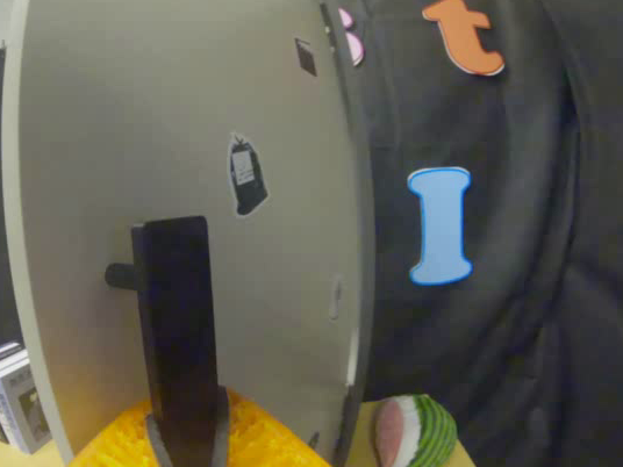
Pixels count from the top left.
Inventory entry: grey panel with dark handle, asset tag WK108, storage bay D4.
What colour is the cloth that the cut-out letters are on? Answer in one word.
Black

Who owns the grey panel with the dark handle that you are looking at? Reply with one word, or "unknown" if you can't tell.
Unknown

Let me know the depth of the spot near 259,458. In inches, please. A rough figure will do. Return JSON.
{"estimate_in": 4}

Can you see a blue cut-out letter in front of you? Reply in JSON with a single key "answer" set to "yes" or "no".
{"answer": "yes"}

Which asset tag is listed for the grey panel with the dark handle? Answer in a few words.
Asset tag WK108

